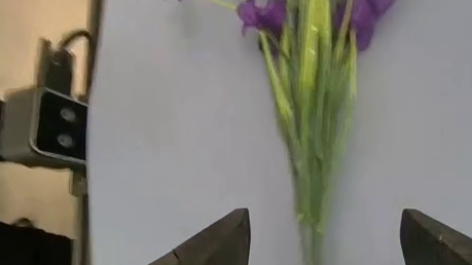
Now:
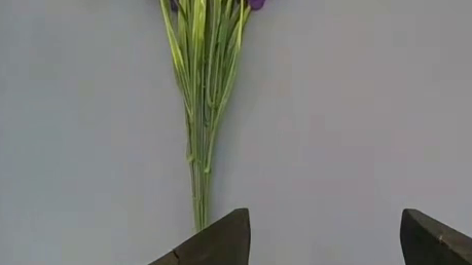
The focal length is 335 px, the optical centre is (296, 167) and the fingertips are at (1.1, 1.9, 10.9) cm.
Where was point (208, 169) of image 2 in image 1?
[321, 229]
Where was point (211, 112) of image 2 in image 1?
[320, 164]
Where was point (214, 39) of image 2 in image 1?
[324, 87]
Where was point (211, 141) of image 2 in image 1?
[323, 197]
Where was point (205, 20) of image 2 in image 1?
[316, 66]
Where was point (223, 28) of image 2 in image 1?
[334, 75]
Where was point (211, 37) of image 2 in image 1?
[320, 85]
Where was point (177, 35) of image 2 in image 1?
[281, 82]
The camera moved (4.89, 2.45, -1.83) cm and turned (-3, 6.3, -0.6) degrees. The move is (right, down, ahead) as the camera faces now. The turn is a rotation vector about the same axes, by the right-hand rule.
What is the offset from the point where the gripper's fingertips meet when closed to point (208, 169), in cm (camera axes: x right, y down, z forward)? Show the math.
In image 1: (321, 229)
Lens distortion: small
Corrected for the turn = (321, 229) rotated by (3, -6.3, 0.6) degrees = (283, 211)
Disparity in x = 283 - 208 = 75 px
Pixels from centre = 283 - 296 = -13 px
Depth = (focal length * move right - pixels from centre * move ahead) / disparity = (335 * 4.89 - (-13) * (-1.83)) / 75 = (1638.15 - 23.79) / 75 = 1614.36 / 75 = 21.5 cm
Right of the camera = (x - centre x) * depth / focal length = (208 - 296) * 21.5 / 335 = -5.6 cm
Down from the camera = (y - centre y) * depth / focal length = (169 - 167) * 21.5 / 335 = 0.1 cm
Offset = (right, down, depth) - fingertips = (-5.6, 0.1, 21.5) - (1.1, 1.9, 10.9) = (-6.7, -1.8, 10.6) cm
Between the fingers? no
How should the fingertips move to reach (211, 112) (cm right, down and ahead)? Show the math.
In image 1: (320, 164)
Lens distortion: small
Corrected for the turn = (320, 164) rotated by (3, -6.3, 0.6) degrees = (283, 146)
Disparity in x = 283 - 211 = 72 px
Pixels from centre = 283 - 296 = -13 px
Depth = (focal length * move right - pixels from centre * move ahead) / disparity = (335 * 4.89 - (-13) * (-1.83)) / 72 = (1638.15 - 23.79) / 72 = 1614.36 / 72 = 22.4 cm
Right of the camera = (x - centre x) * depth / focal length = (211 - 296) * 22.4 / 335 = -5.7 cm
Down from the camera = (y - centre y) * depth / focal length = (112 - 167) * 22.4 / 335 = -3.7 cm
Offset = (right, down, depth) - fingertips = (-5.7, -3.7, 22.4) - (1.1, 1.9, 10.9) = (-6.8, -5.6, 11.5) cm
Between the fingers? no
